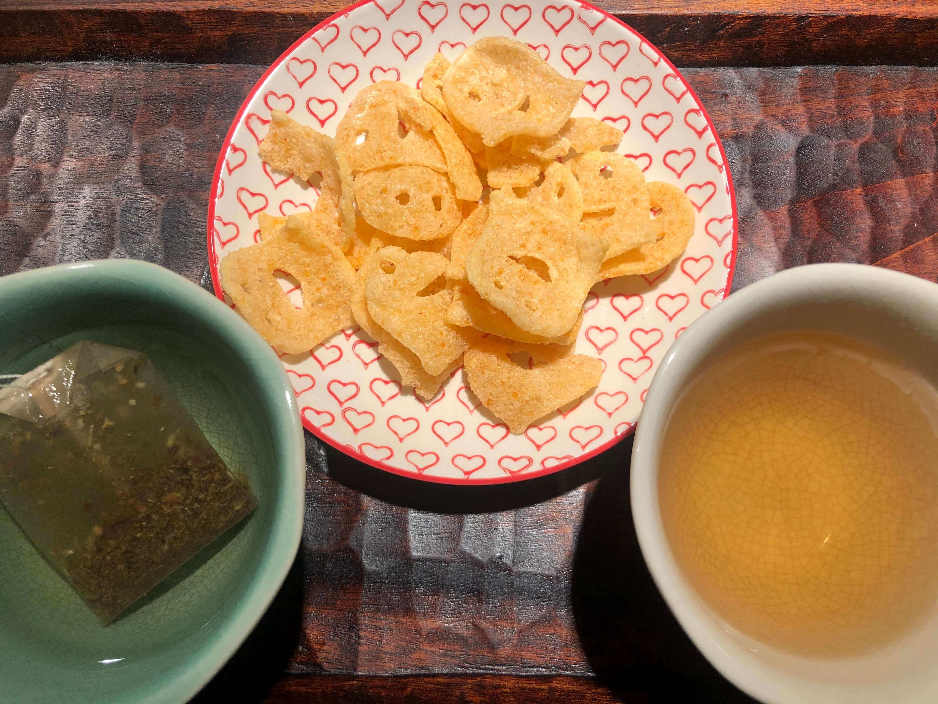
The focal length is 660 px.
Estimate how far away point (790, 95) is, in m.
0.194
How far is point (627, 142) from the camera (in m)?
0.183
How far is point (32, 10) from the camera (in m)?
0.190
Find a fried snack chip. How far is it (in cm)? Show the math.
Position in the image: (390, 343)
Edge pixels: (356, 276), (431, 396)
Size in the image = √((431 − 356)² + (396 − 276)²) = 142 px
Real size ≈ 3.7 cm
Depth = focal length × real size ÷ size in the image = 660 × 3.7 ÷ 142 = 17.2 cm
